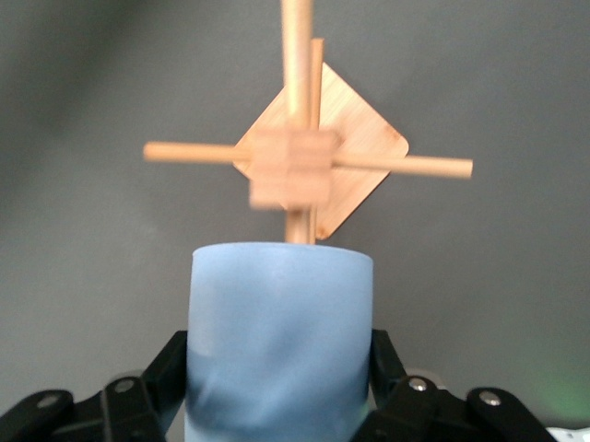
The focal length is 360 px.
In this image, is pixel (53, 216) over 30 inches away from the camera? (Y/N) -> N
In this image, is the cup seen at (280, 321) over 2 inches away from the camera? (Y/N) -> Y
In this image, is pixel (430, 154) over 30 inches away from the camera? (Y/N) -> N
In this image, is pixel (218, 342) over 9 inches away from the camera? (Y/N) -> N
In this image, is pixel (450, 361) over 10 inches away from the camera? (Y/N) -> Y
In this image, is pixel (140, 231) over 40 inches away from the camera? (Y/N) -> N
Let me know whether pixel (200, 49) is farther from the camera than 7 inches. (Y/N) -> Y
